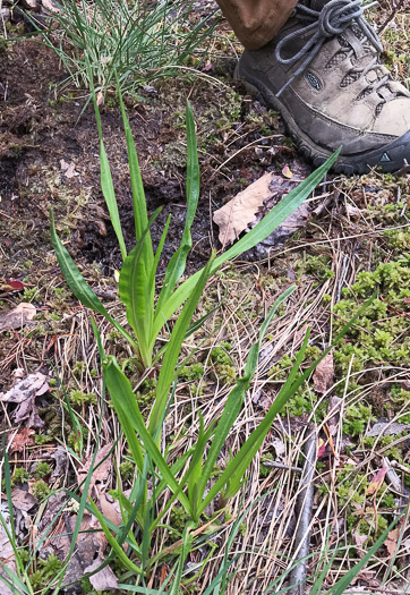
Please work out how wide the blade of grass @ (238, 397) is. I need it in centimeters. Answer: ~1.5 centimeters
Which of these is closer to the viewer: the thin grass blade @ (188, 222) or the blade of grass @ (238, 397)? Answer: the blade of grass
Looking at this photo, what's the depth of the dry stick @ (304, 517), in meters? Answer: ~0.873 meters
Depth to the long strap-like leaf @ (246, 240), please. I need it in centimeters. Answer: ~92.9 centimeters
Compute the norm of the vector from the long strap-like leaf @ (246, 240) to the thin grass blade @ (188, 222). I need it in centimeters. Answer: ~7.6 centimeters
